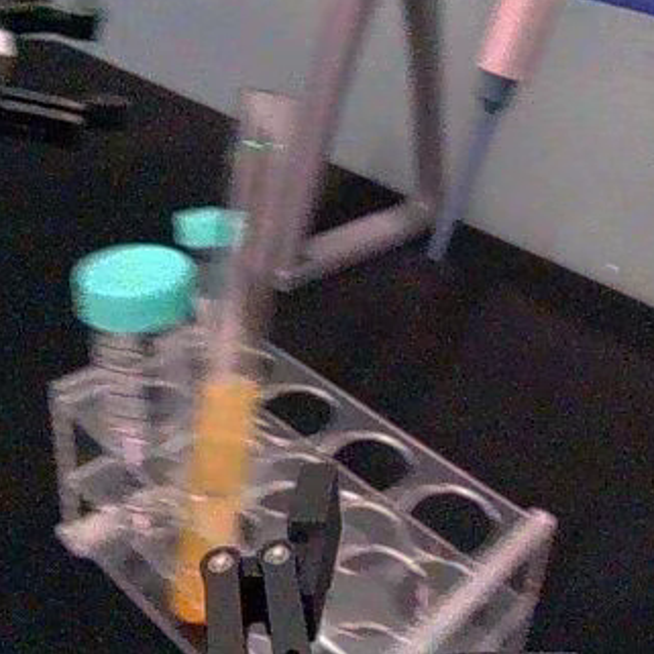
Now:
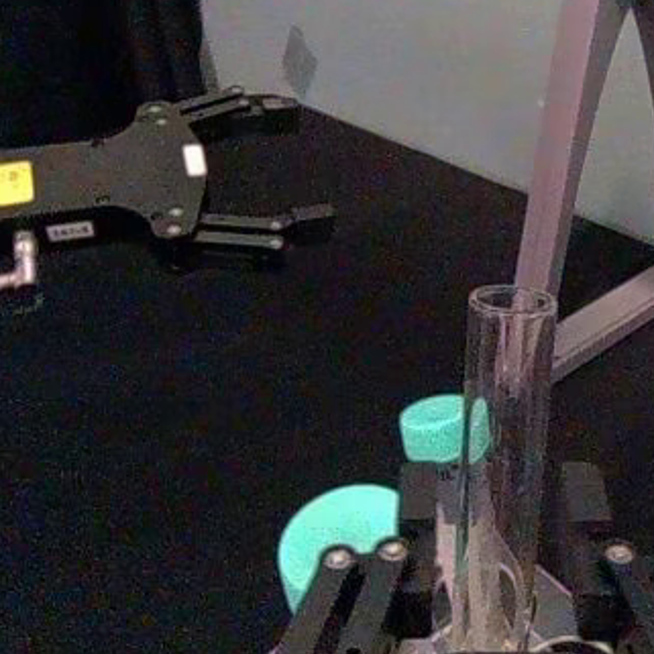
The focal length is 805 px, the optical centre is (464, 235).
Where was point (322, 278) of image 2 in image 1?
[101, 194]
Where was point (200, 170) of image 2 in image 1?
[5, 50]
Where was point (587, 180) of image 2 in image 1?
[350, 130]
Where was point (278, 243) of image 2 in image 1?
[77, 119]
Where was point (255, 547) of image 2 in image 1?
[27, 383]
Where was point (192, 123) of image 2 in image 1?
out of view
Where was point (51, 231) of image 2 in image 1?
out of view
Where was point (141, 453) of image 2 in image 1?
out of view
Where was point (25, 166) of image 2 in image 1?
out of view
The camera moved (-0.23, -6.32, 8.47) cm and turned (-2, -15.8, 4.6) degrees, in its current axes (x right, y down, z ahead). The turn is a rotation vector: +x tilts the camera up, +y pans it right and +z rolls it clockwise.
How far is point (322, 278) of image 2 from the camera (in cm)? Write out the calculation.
In image 1: (101, 194)
Lens distortion: small
Without the rotation = (101, 194) rotated by (2, 15.8, -4.6) degrees = (341, 188)
Parallax in y = 188 - 278 = -90 px
Pixels from centre = 188 - 235 = -47 px
Depth = (focal length * move down - pixels from centre * move ahead) / parallax = (805 * (-6.32) - (-47) * 8.47) / (-90) = (-5087.6 - (-398.09)) / (-90) = -4689.51 / (-90) = 52.1 cm
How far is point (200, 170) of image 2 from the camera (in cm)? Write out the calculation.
In image 1: (5, 50)
Lens distortion: small
Without the rotation = (5, 50) rotated by (2, 15.8, -4.6) degrees = (250, 67)
Parallax in y = 67 - 170 = -103 px
Pixels from centre = 67 - 235 = -168 px
Depth = (focal length * move down - pixels from centre * move ahead) / parallax = (805 * (-6.32) - (-168) * 8.47) / (-103) = (-5087.6 - (-1422.96)) / (-103) = -3664.64 / (-103) = 35.6 cm
